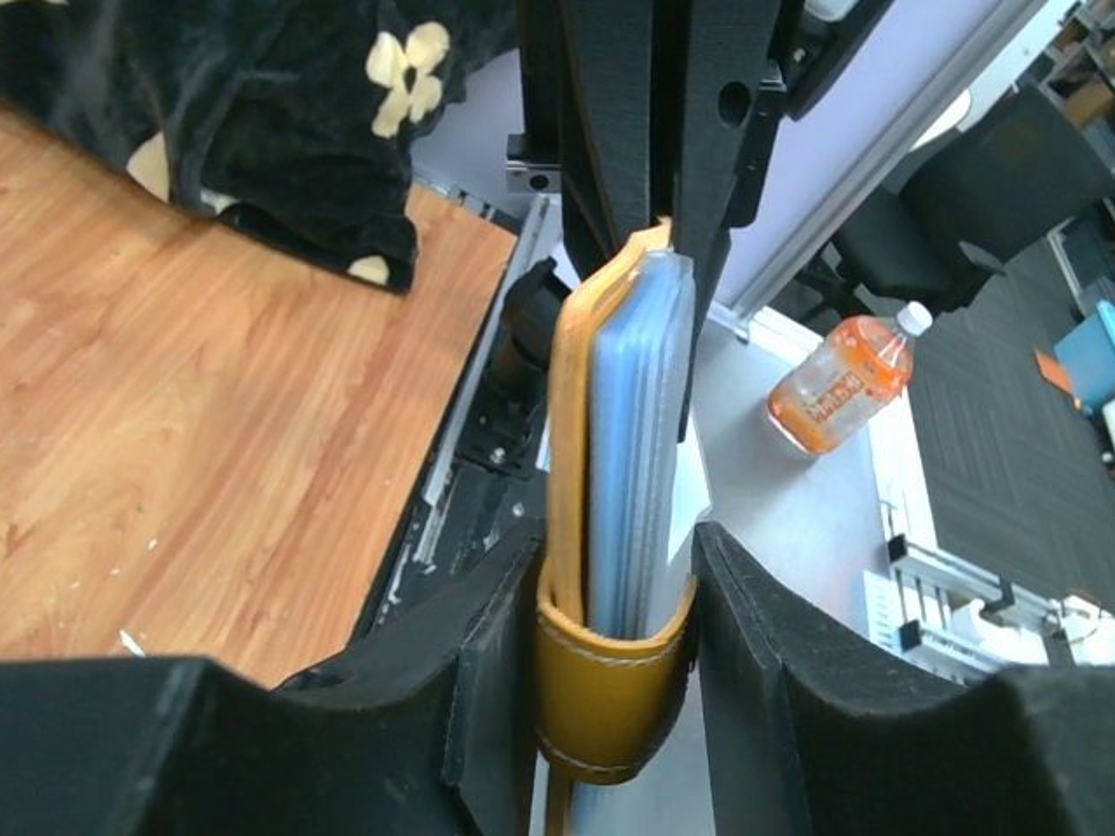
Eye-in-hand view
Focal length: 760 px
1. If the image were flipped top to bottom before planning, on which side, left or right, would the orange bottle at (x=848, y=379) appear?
Right
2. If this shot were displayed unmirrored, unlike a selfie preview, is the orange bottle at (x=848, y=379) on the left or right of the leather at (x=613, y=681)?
Right
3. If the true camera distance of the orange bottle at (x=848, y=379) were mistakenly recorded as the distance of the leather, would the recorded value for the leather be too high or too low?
Too high
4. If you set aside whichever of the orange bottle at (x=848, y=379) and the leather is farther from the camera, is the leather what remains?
Yes
